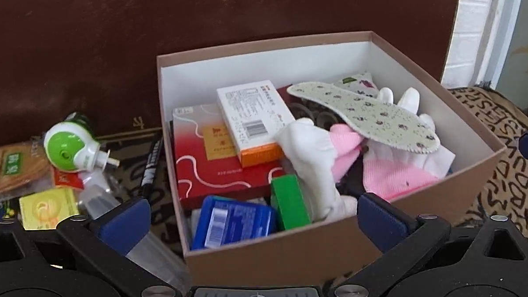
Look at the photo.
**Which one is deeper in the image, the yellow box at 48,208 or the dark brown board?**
the dark brown board

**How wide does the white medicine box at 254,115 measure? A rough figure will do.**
~3 in

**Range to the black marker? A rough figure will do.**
~15 in

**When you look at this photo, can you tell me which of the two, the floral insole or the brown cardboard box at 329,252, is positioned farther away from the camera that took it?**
the floral insole

